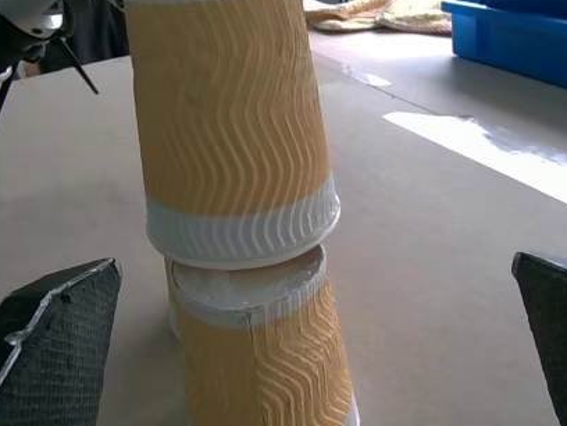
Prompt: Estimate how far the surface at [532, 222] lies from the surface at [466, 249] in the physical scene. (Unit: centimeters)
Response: Roughly 5.0 centimeters in a straight line.

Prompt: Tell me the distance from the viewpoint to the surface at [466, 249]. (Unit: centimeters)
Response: Estimated at 30.7 centimeters.

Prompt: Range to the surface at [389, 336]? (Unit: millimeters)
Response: It's roughly 255 millimeters from the lens.

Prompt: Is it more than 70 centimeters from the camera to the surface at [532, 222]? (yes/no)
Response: No.

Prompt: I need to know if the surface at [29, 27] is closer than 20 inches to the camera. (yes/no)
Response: Yes.

